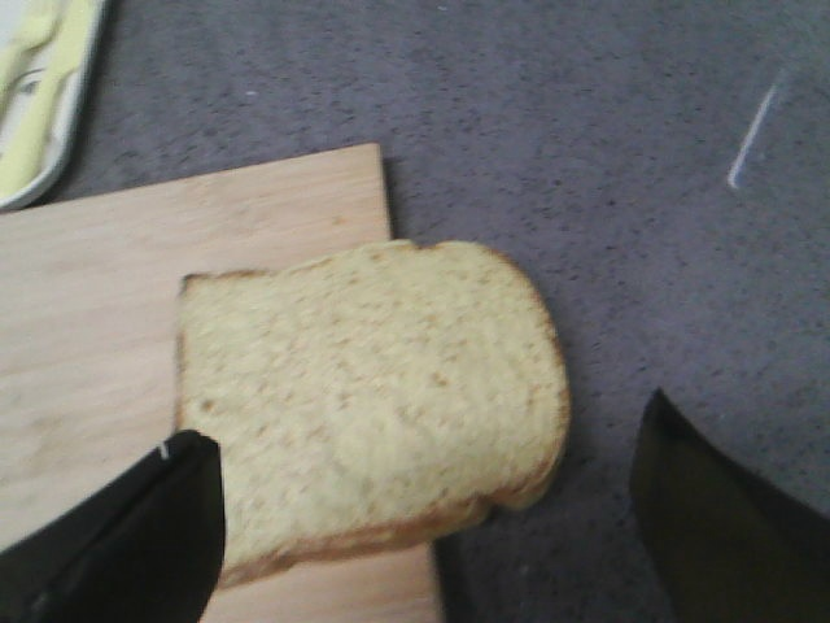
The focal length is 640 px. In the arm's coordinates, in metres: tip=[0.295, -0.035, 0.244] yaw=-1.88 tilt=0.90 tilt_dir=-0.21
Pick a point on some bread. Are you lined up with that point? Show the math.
Bread: pixel (379, 386)
Where the gripper would land if lowered straight down: (475, 575)
Offset right in the image ≈ -0.029 m
Offset up in the image ≈ 0.060 m
Image right, in the arm's axes = (cos(yaw), sin(yaw)) = (cos(-1.88), sin(-1.88)) = (-0.304, -0.953)
Image up, in the arm's axes = (-sin(yaw), cos(yaw)) = (0.953, -0.304)
Move = offset right * image right + offset up * image up = -0.029 * (-0.304, -0.953) + 0.060 * (0.953, -0.304) = (0.066, 0.009) m
Target = tip + move = (0.295, -0.035) + (0.066, 0.009) = (0.361, -0.026) m
Length of the move = sqrt(0.066^2 + 0.009^2) = 0.067 m
Lined up (within 0.02 m)? 0.067 >= 0.02, so no
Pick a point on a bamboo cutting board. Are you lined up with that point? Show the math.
Bamboo cutting board: pixel (94, 266)
Where the gripper would land if lowered straight down: (475, 575)
Offset right in the image ≈ -0.164 m
Offset up in the image ≈ 0.133 m
Image right, in the arm's axes = (cos(yaw), sin(yaw)) = (cos(-1.88), sin(-1.88)) = (-0.304, -0.953)
Image up, in the arm's axes = (-sin(yaw), cos(yaw)) = (0.953, -0.304)
Move = offset right * image right + offset up * image up = -0.164 * (-0.304, -0.953) + 0.133 * (0.953, -0.304) = (0.177, 0.116) m
Target = tip + move = (0.295, -0.035) + (0.177, 0.116) = (0.472, 0.081) m
Length of the move = sqrt(0.177^2 + 0.116^2) = 0.212 m
Lined up (within 0.02 m)? 0.212 >= 0.02, so no
